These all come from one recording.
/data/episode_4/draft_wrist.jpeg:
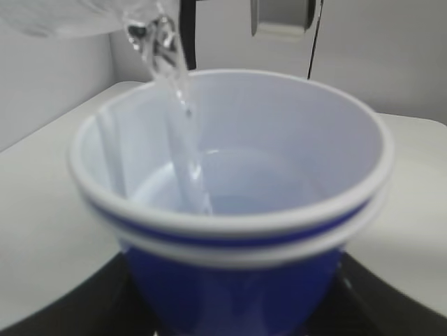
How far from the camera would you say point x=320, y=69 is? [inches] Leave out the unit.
23.5

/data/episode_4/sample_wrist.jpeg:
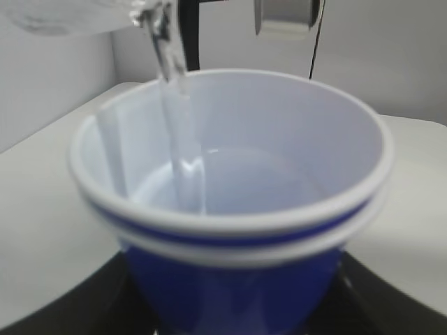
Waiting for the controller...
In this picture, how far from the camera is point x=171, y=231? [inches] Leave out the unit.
2.6

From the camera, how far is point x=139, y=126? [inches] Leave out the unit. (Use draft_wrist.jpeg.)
4.1

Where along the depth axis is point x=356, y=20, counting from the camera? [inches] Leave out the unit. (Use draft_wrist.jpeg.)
21.5

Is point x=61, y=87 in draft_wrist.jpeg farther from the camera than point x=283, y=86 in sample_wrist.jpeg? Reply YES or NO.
YES

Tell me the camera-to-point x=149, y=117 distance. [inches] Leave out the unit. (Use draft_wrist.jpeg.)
4.2

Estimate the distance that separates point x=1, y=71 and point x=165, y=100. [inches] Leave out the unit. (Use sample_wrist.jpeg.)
16.6

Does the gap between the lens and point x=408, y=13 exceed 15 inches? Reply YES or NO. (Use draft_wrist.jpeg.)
YES

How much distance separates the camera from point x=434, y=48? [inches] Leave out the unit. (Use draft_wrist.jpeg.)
21.1

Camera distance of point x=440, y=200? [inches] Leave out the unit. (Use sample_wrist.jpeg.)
15.6

